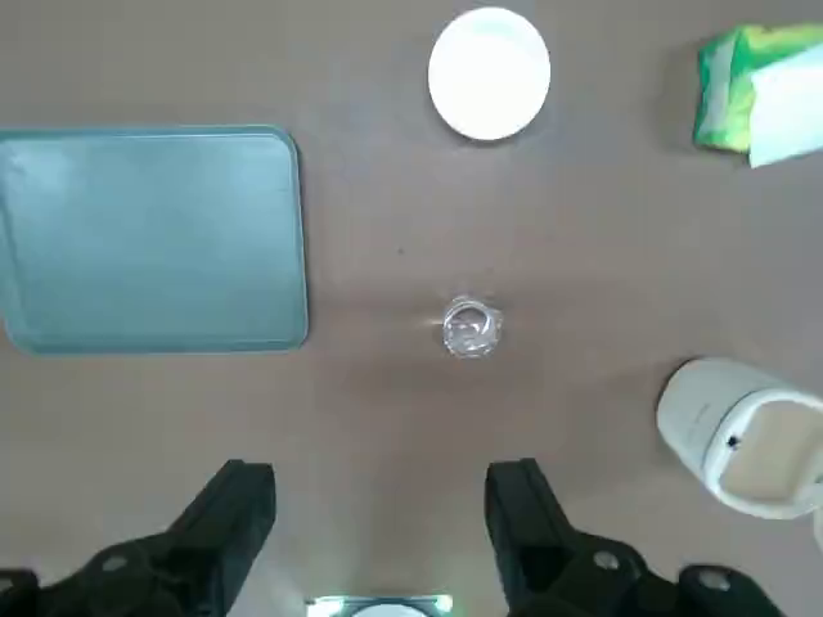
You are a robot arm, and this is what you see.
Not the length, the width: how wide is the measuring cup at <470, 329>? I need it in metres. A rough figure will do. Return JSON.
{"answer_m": 0.07}
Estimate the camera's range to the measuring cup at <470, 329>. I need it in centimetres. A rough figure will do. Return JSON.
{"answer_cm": 59}
